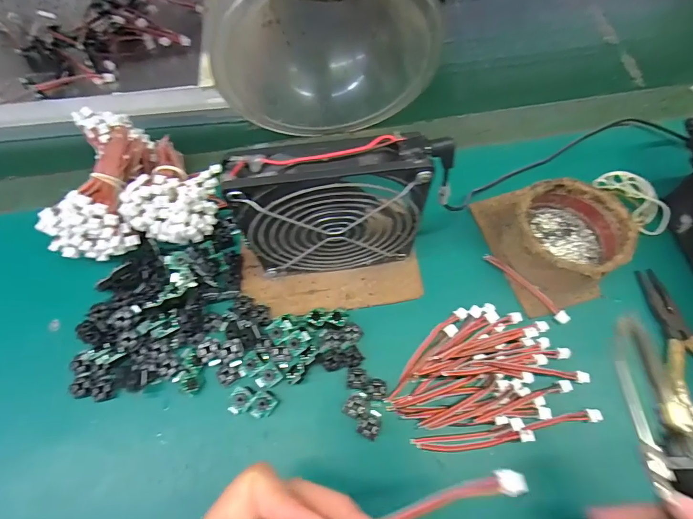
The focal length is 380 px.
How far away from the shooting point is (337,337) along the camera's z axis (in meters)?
0.28

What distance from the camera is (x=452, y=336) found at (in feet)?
0.93

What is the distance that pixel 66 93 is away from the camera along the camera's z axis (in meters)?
0.41

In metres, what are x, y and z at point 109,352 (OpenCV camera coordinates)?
(-0.172, 0.068, 0.272)

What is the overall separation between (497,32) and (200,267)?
0.43m

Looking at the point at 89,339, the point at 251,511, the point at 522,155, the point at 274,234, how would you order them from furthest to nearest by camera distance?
the point at 522,155, the point at 89,339, the point at 274,234, the point at 251,511

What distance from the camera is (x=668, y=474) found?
0.17 m

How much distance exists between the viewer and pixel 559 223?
32.2 cm

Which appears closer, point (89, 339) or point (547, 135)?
point (89, 339)

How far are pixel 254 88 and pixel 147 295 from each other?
0.19 m

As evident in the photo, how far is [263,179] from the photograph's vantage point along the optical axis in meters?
0.21

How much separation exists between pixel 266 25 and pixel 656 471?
37.7 centimetres

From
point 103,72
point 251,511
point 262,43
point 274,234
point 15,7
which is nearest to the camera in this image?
point 251,511

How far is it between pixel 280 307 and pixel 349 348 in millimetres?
64

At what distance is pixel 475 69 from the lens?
0.42m

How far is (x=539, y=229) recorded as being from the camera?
1.053ft

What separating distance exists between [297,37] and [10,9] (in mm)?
406

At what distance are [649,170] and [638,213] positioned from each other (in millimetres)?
75

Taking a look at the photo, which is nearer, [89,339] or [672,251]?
[89,339]

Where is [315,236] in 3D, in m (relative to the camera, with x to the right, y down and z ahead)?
(-0.021, -0.015, 0.255)

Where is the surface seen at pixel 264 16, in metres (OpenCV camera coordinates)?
(-0.065, -0.193, 0.298)

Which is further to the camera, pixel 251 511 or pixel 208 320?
pixel 208 320

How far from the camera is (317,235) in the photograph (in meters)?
0.25
